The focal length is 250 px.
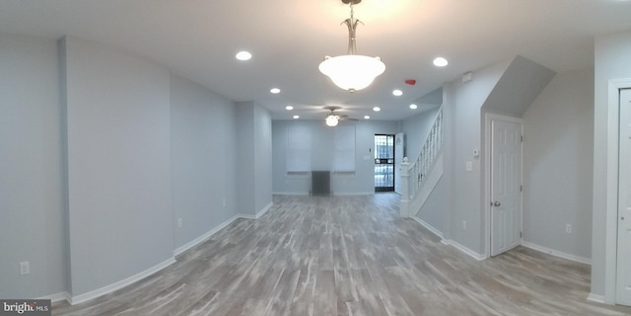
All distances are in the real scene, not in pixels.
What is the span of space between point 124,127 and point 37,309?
191 centimetres

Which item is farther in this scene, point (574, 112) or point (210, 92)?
point (210, 92)

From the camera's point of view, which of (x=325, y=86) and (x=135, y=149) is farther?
(x=325, y=86)

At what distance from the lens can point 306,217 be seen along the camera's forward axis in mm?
6027

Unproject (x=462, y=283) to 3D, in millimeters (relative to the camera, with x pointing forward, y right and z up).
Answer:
(2928, 1712, -1460)

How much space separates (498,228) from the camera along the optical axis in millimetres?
3775

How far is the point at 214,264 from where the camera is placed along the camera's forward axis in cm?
349

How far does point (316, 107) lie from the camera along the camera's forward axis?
21.0 ft

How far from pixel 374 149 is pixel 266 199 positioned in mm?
4567

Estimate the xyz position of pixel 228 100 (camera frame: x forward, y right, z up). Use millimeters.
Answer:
(5512, -1908, 1261)

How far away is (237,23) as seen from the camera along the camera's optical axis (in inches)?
90.1

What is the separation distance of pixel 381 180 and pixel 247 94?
6.47 m

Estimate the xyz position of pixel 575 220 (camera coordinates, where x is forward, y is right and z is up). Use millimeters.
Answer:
(3570, 3680, -887)

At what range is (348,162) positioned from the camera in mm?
9250

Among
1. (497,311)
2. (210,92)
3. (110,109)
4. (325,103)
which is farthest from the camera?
(325,103)

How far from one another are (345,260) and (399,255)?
85cm

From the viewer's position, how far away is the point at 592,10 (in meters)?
2.10

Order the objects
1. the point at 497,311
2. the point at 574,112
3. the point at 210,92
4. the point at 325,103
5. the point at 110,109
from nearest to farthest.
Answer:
the point at 497,311
the point at 110,109
the point at 574,112
the point at 210,92
the point at 325,103

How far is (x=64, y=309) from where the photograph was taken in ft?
8.05

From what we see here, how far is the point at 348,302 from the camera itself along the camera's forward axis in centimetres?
255

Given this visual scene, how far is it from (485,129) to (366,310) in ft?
9.75

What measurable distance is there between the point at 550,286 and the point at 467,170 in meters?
1.65
